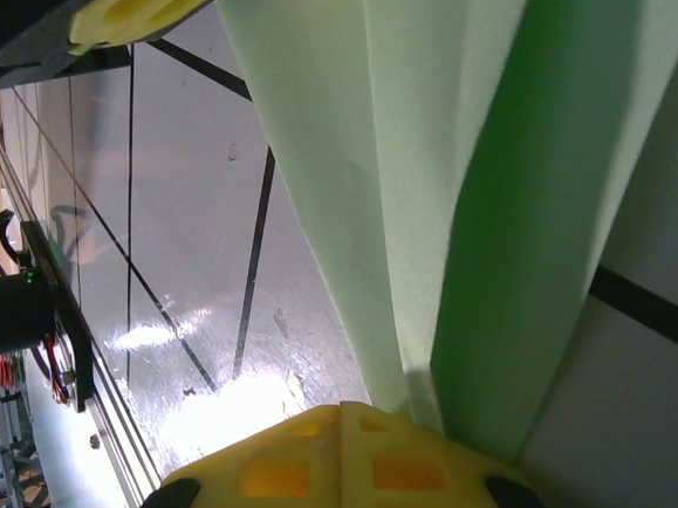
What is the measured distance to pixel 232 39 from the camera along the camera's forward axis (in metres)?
0.12

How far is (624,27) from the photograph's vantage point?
53mm

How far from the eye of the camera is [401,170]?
0.259 feet

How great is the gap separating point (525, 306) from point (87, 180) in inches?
9.94

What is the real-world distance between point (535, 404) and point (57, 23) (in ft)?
0.28

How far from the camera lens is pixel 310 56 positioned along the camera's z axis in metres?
0.10

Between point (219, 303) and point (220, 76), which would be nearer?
point (220, 76)

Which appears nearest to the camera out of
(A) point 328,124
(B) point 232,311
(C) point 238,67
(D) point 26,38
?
(D) point 26,38

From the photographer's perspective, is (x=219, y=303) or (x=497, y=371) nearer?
(x=497, y=371)

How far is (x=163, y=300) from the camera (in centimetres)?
18.6

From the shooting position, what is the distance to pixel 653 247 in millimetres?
55

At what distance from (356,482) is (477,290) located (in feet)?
0.11

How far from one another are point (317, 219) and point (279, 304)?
1.15 inches

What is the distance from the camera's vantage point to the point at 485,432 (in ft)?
0.25

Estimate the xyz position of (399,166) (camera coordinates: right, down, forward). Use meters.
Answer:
(0.010, -0.015, 0.079)

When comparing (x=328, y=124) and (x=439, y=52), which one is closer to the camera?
(x=439, y=52)

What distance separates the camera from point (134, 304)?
0.720ft

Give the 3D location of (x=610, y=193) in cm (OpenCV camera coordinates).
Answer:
(3.3, -0.7, 5.7)

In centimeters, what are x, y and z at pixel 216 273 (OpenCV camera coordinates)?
(-3.9, 0.6, 14.5)

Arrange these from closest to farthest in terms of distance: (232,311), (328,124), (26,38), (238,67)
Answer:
(26,38)
(328,124)
(238,67)
(232,311)

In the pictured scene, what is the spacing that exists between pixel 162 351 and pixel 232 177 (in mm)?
105

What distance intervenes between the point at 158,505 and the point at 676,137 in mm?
76

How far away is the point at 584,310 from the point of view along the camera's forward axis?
0.202 feet
